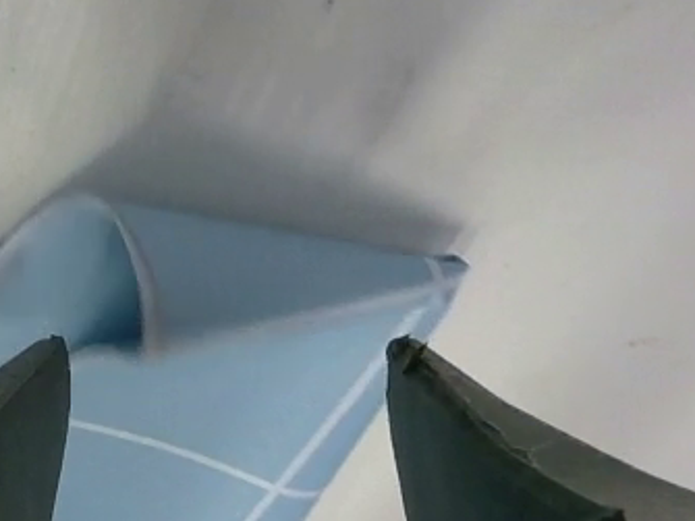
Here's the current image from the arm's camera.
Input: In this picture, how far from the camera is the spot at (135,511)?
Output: 24.5 cm
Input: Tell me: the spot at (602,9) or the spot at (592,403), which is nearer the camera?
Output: the spot at (602,9)
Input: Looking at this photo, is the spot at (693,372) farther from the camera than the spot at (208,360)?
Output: yes
